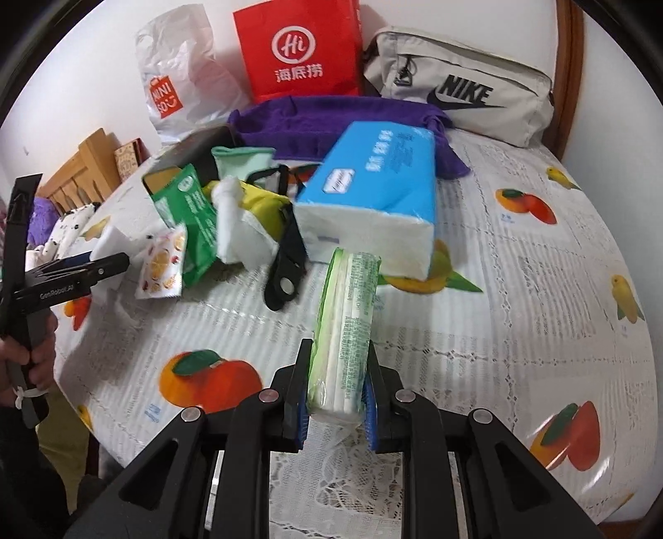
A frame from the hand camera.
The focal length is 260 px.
The 3D distance between point x=469, y=296 and point x=418, y=318 comes to 4.3 cm.
Point x=418, y=318 is at a depth of 15.7 cm.
From where the picture was taken, point x=469, y=296 is about 16.2 cm away.
The range from the camera to point x=375, y=426 is 6.8 cm.
